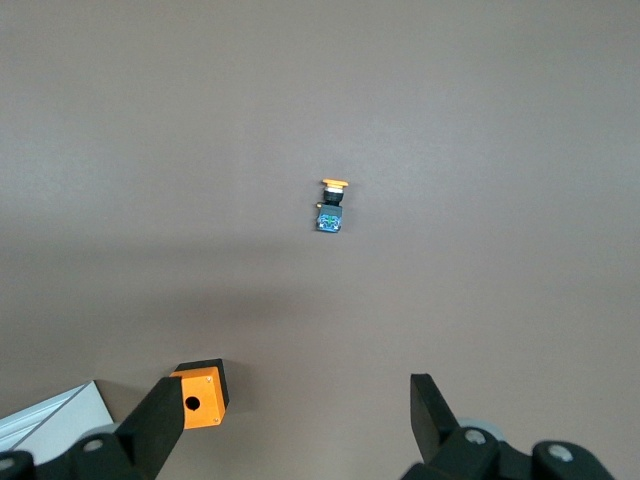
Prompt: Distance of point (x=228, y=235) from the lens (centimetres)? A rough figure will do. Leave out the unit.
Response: 60

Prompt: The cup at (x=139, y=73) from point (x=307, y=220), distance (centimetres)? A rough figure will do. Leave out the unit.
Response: no cup visible

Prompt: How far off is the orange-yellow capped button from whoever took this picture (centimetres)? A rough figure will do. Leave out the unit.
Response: 57

